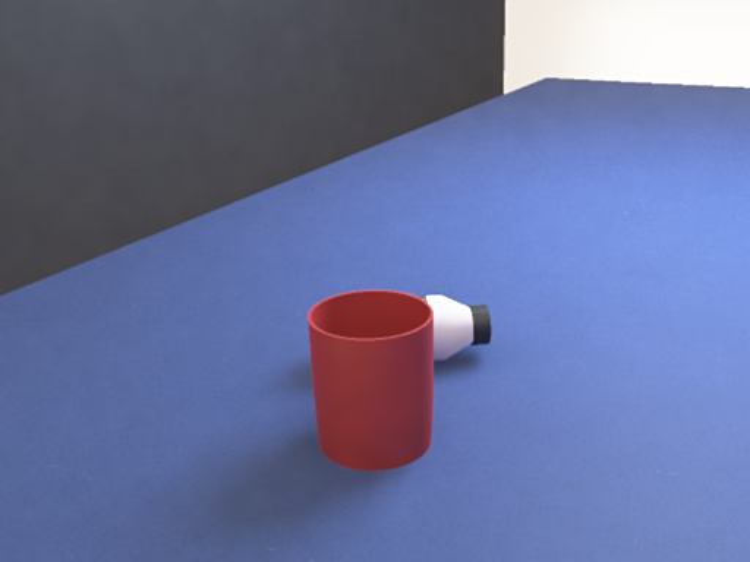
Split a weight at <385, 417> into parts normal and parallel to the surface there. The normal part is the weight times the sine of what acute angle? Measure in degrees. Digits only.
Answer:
1
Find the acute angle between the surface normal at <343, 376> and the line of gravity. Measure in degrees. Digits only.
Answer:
90
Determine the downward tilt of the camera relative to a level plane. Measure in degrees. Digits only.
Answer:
21
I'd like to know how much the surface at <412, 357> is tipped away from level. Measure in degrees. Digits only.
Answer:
90
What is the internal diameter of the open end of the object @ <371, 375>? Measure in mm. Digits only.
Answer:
72
